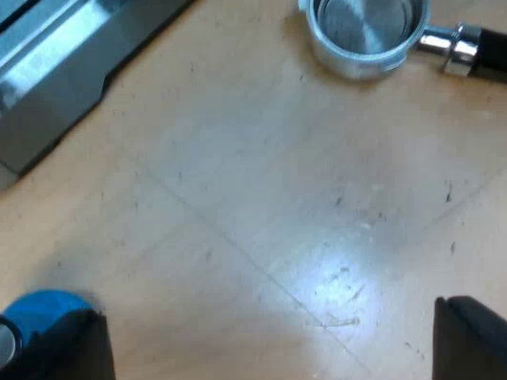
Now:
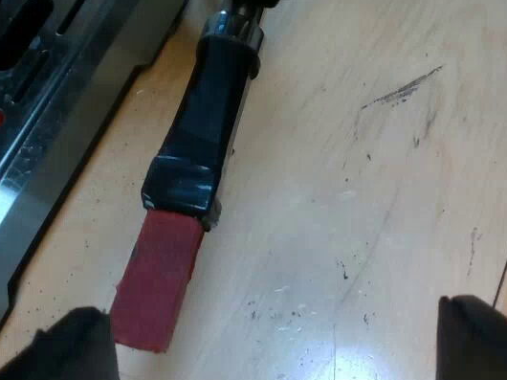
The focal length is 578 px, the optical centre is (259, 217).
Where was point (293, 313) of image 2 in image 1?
[379, 214]
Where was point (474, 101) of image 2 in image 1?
out of view
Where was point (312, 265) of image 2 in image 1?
[417, 173]
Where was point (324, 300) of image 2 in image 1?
[417, 213]
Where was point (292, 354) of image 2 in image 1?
[364, 253]
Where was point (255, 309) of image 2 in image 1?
[342, 197]
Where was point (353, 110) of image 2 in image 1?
out of view
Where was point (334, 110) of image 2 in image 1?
[505, 16]
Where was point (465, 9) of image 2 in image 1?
out of view
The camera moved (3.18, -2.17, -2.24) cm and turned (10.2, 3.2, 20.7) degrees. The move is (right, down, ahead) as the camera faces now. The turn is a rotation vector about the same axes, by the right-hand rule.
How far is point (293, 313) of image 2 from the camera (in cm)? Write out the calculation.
In image 1: (379, 214)
Lens distortion: small
With the camera's turn undone = (379, 214) rotated by (-10.2, -3.2, -20.7) degrees = (357, 278)
Parallax in x = 357 - 293 = 64 px
Pixels from centre = 357 - 259 = 98 px
Depth = (focal length · move right - pixels from centre · move ahead) / parallax = (578 · 3.18 - 98 · (-2.24)) / 64 = (1838.04 - (-219.52)) / 64 = 2057.56 / 64 = 32.1 cm
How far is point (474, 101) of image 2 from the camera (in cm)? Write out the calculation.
In image 1: out of view, so can't triangulate
Depth by eye ≈ 36.6 cm
